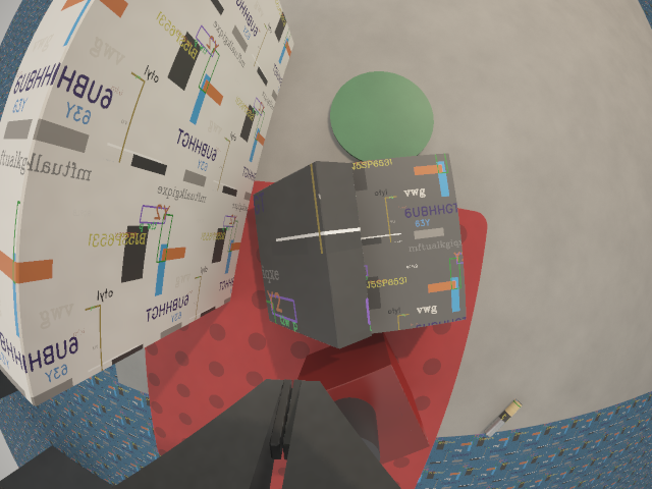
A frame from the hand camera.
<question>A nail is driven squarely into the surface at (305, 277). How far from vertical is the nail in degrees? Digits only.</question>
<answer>50</answer>
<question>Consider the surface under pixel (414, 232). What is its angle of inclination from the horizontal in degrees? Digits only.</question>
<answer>0</answer>
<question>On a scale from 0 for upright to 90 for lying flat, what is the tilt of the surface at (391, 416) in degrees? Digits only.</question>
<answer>90</answer>
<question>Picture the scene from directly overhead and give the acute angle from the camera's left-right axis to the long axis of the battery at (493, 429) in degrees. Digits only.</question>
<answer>50</answer>
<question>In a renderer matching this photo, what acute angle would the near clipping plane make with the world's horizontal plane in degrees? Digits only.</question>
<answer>6</answer>
